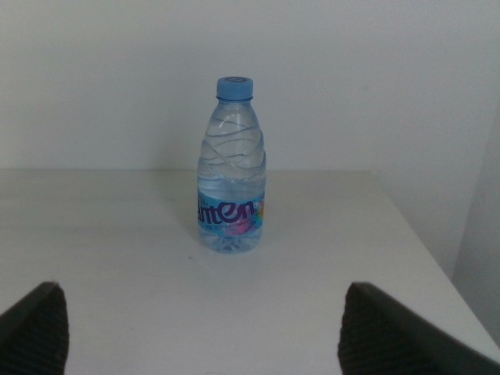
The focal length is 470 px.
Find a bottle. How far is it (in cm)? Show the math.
Location: (233, 159)
Opposite edges: (231, 77), (231, 252)
Size in pixels = 252 - 77 = 175 px
Actual size ≈ 16.4 cm
Depth = focal length * actual size / size in pixels = 470 * 16.4 / 175 = 44.0 cm
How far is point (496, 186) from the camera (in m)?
0.592
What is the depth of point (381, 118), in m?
0.603
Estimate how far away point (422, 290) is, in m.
0.403
